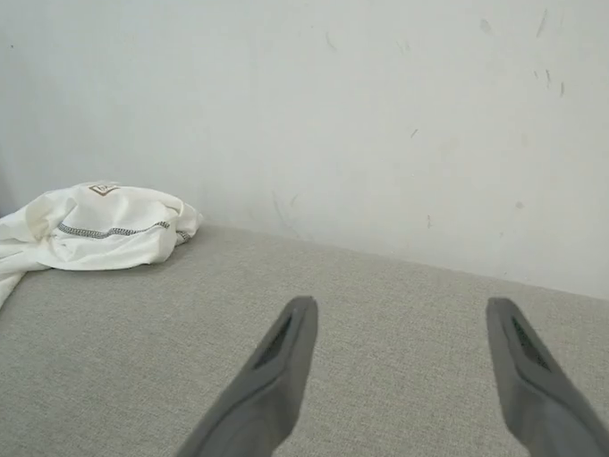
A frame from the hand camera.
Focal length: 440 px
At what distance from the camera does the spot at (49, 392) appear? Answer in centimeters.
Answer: 36.6 cm from the camera.
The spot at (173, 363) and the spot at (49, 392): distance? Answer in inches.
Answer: ~3.5 in
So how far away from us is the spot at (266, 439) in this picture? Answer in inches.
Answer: It's 3.2 in away.
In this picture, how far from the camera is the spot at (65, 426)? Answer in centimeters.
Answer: Approximately 33.5 cm.
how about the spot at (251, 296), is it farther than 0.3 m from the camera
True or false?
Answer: True
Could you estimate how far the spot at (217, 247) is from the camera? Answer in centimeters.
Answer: 57.2 cm from the camera.
